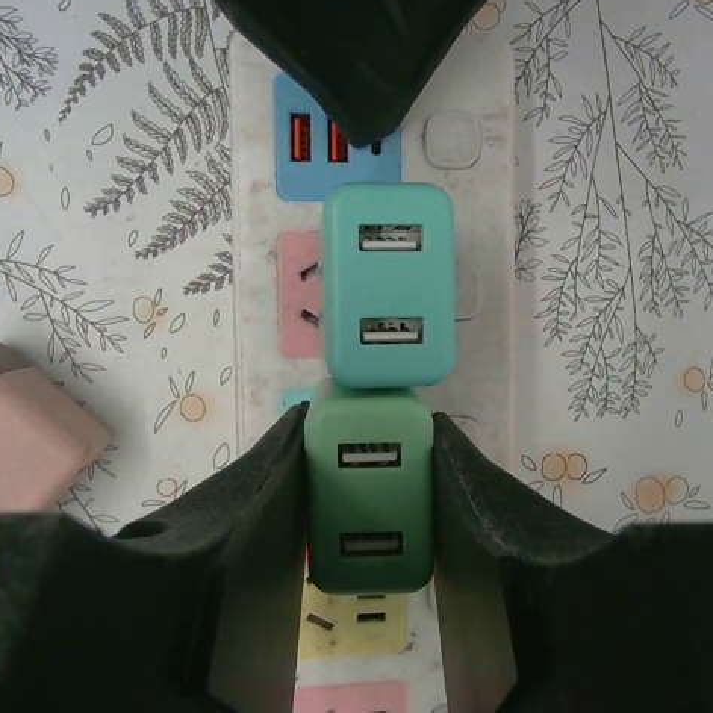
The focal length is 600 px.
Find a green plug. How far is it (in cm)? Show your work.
Position in the image: (368, 439)
Endpoints: (368, 391), (368, 592)
Apparent size = 592 − 391 = 201 px
Actual size ≈ 4.1 cm
Distance = focal length × actual size / apparent size = 600 × 4.1 / 201 = 12.2 cm
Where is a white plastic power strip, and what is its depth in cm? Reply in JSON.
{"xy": [467, 100], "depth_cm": 16.2}
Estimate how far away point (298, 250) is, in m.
0.159
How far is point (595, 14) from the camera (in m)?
0.196
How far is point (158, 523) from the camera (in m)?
0.078
